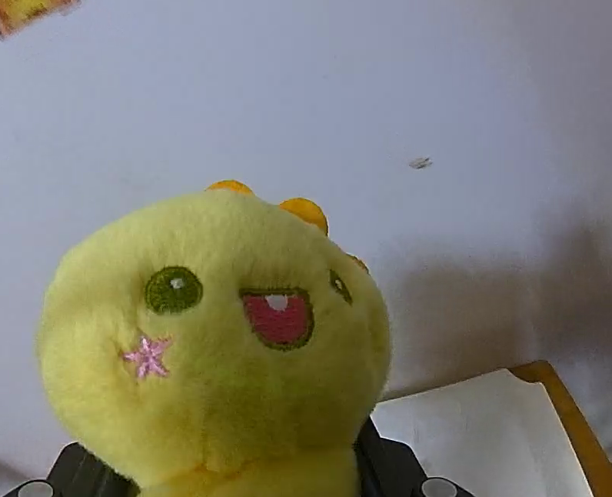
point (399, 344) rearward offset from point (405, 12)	14.5 centimeters
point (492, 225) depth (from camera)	34.5 centimeters
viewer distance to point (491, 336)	41.4 centimeters
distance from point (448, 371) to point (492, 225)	15.9 centimeters
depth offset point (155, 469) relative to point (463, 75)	-20.9 centimeters
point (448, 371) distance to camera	43.2 centimeters
